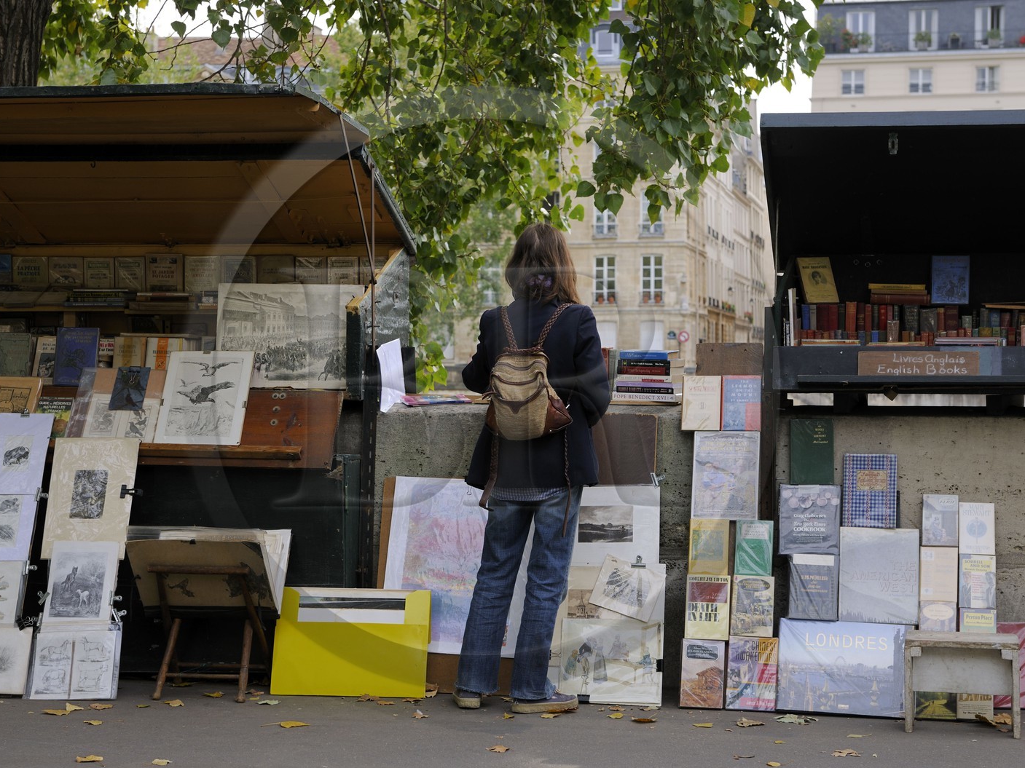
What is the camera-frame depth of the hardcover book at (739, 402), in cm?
687.1
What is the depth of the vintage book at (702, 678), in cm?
664.5
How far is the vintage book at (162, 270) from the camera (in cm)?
778.9
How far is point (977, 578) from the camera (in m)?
6.707
